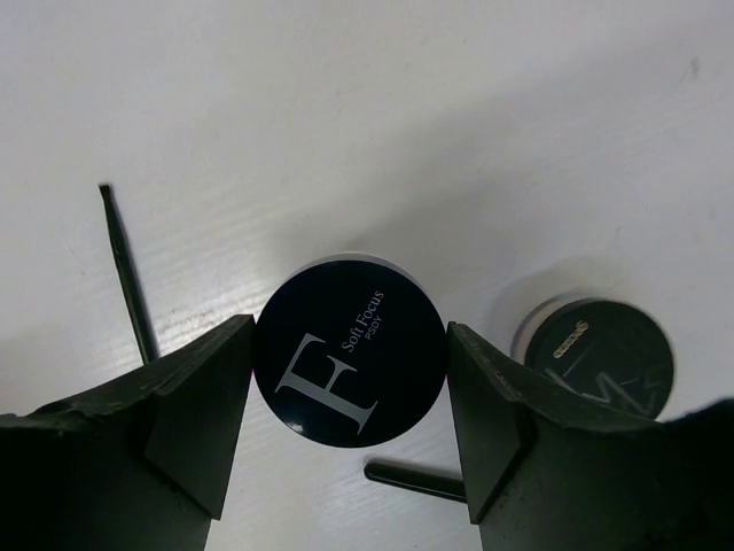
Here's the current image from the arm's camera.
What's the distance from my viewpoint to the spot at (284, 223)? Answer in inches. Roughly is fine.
8
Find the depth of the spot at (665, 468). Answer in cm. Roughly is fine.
4
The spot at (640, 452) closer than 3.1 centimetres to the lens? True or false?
False.
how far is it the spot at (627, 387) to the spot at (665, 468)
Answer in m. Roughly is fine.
0.17
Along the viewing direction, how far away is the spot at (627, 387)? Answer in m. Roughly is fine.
0.19
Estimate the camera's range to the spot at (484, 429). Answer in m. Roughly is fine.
0.10
